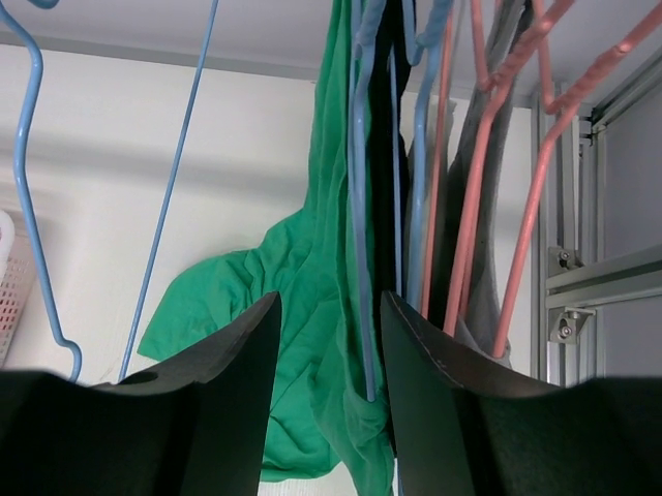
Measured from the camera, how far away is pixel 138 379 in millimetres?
71

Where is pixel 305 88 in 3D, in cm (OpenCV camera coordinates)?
(-4.1, -25.5, 62.1)

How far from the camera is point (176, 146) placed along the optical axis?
1.971 ft

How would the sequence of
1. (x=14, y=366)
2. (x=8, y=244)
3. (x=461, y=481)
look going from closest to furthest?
(x=461, y=481) < (x=8, y=244) < (x=14, y=366)

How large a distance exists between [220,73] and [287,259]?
0.329 m

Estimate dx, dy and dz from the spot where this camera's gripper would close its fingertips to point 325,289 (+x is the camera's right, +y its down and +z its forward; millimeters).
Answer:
(-7, 27, 349)

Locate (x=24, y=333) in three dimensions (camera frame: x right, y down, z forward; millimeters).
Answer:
(-415, 108, 539)

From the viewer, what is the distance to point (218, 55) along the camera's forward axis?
639 mm

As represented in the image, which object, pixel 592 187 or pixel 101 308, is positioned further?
pixel 592 187

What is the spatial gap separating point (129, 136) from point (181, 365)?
24.60 inches

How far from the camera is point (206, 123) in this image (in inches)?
23.99

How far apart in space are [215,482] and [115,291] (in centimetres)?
54.9

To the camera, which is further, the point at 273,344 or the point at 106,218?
the point at 106,218

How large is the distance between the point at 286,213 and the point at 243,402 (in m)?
0.493

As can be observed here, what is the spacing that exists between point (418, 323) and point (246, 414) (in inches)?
1.93

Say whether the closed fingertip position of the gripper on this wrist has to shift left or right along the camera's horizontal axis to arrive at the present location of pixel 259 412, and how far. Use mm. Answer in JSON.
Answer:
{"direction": "left", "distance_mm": 18}

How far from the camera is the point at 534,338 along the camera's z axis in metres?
0.522

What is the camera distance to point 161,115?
61.3 cm

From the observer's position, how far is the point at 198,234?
0.568 meters

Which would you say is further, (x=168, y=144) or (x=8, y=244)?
(x=168, y=144)

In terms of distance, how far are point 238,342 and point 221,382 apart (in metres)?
0.020

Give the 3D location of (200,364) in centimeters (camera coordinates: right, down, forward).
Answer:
(-2.7, 2.2, 8.1)

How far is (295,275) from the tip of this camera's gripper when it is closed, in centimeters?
37.1

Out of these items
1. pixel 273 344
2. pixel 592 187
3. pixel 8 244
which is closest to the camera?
pixel 273 344

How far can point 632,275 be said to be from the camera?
1.175 ft

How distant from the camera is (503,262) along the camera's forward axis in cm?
55.3

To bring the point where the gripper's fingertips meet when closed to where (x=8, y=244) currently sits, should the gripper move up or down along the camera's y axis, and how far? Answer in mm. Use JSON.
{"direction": "up", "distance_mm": 28}
